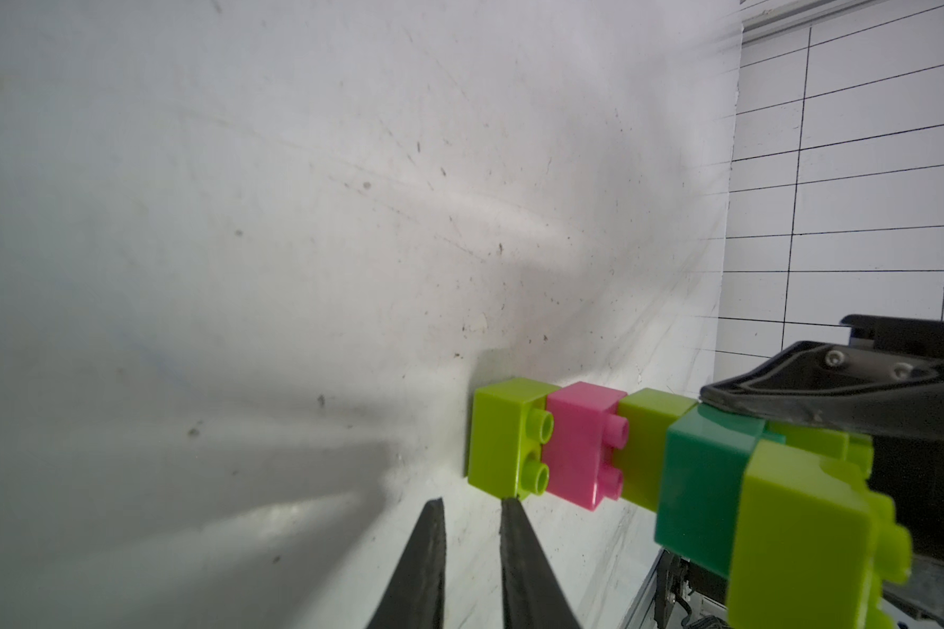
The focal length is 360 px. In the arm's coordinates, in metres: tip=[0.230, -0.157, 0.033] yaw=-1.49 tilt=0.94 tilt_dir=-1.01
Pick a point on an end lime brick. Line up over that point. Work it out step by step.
End lime brick: pixel (503, 439)
Going straight down, the gripper lands at: (411, 489)
Gap right in the picture ≈ 0.023 m
Gap up in the picture ≈ 0.012 m
Picture right, in the arm's axes = (cos(yaw), sin(yaw)) = (cos(-1.49), sin(-1.49)) = (0.081, -0.997)
Picture up, in the arm's axes = (-sin(yaw), cos(yaw)) = (0.997, 0.081)
Move = gap right × picture right + gap up × picture up = 0.023 × (0.081, -0.997) + 0.012 × (0.997, 0.081) = (0.014, -0.022) m
Target = tip + move = (0.230, -0.157) + (0.014, -0.022) = (0.244, -0.179) m
Distance to move = √(0.014² + (-0.022)²) = 0.026 m
Lined up already (within 0.02 m)? 0.026 ≥ 0.02, so no
